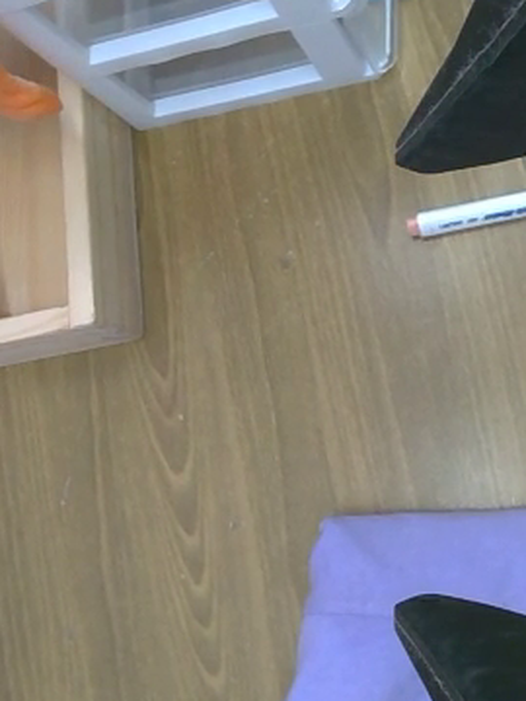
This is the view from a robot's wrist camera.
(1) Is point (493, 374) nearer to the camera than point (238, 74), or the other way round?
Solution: point (493, 374)
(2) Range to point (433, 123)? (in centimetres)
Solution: 12.0
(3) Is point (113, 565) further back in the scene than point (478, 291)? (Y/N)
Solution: Y
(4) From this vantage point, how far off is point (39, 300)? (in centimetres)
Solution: 49.5
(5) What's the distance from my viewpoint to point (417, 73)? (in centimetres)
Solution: 42.2
